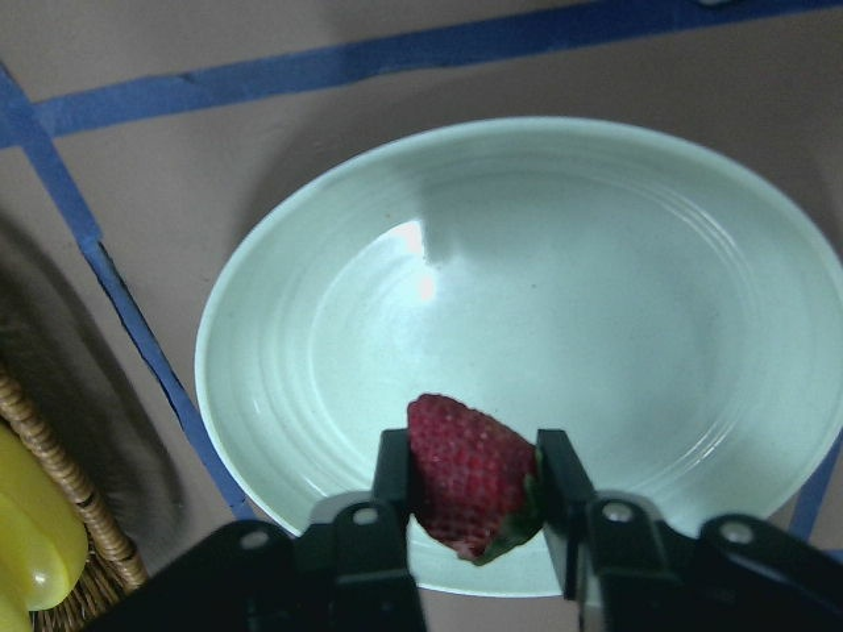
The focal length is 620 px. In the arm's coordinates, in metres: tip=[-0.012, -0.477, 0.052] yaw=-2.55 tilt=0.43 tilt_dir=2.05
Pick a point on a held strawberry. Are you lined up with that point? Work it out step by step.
Held strawberry: at (464, 490)
Where the gripper would land: (475, 463)
Offset right in the picture ≈ -0.003 m
Offset up in the picture ≈ 0.015 m, ignoring height (the point only appears below the landing spot because of the viewpoint)
Picture right, in the arm's axes = (cos(yaw), sin(yaw)) = (cos(-2.55), sin(-2.55)) = (-0.830, -0.558)
Picture up, in the arm's axes = (-sin(yaw), cos(yaw)) = (0.558, -0.830)
Move = offset right × picture right + offset up × picture up = -0.003 × (-0.830, -0.558) + 0.015 × (0.558, -0.830) = (0.011, -0.011) m
New position = tip + move = (-0.012, -0.477) + (0.011, -0.011) = (-0.001, -0.488) m
Distance to move = √(0.011² + (-0.011)²) = 0.016 m
Lined up (within 0.02 m)? 0.016 < 0.02, so yes
